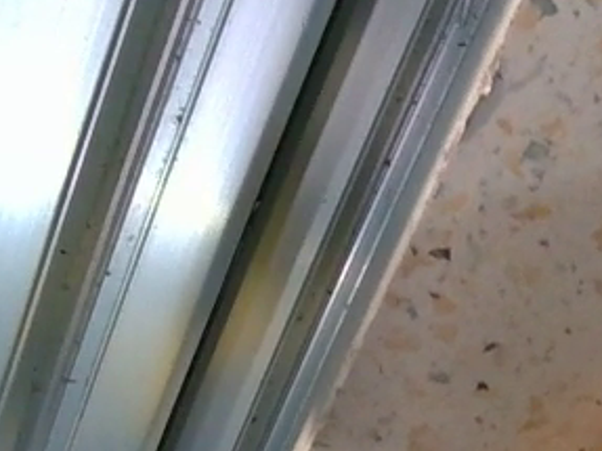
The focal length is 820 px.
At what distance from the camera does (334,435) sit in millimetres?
105

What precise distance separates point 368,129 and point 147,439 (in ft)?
0.16

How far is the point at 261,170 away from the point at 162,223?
0.52 inches

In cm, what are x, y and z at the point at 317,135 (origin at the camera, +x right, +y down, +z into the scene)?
(0.2, -1.0, 9.6)

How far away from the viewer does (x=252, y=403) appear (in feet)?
0.34

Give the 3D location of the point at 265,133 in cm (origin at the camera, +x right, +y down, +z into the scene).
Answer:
(-0.4, -1.0, 9.4)

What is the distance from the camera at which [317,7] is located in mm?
90

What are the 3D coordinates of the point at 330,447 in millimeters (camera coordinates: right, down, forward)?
(4, 29, 105)

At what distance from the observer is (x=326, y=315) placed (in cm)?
10.2

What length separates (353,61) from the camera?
0.09 m

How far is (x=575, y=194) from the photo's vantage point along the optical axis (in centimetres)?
9.3

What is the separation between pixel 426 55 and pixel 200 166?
0.03 meters

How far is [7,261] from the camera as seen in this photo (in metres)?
0.10

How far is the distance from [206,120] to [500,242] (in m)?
0.04

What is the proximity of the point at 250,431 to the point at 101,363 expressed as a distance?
2.0 centimetres

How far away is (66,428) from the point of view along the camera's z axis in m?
0.10

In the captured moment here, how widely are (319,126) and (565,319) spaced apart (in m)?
0.04

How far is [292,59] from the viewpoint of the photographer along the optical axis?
0.300ft
